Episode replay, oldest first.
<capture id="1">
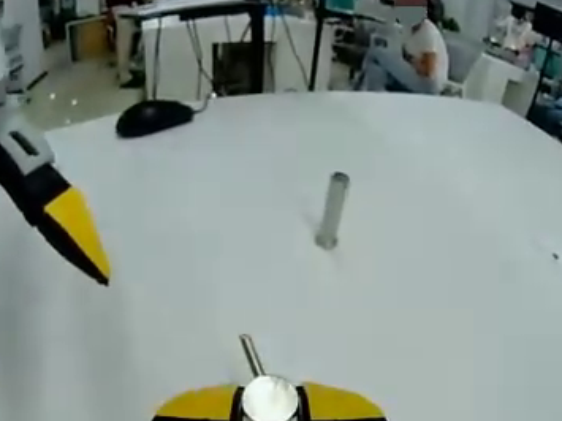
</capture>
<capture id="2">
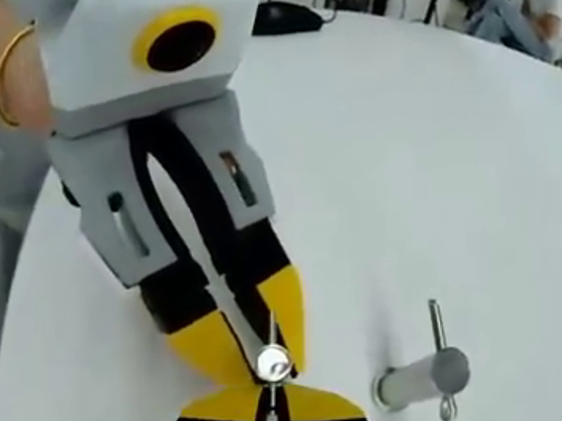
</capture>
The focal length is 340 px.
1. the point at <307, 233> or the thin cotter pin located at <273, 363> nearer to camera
The thin cotter pin located at <273, 363>.
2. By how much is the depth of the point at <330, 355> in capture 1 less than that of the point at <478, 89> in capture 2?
0.172 metres.
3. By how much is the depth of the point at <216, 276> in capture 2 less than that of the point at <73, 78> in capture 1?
3.220 metres.
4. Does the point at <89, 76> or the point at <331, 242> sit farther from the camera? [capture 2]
The point at <331, 242>.
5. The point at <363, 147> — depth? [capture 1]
About 0.426 metres.
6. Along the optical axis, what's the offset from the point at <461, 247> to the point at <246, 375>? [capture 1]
About -0.109 metres.
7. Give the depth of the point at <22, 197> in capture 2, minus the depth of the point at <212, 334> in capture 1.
0.029 metres.
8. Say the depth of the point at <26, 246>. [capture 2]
About 0.193 metres.
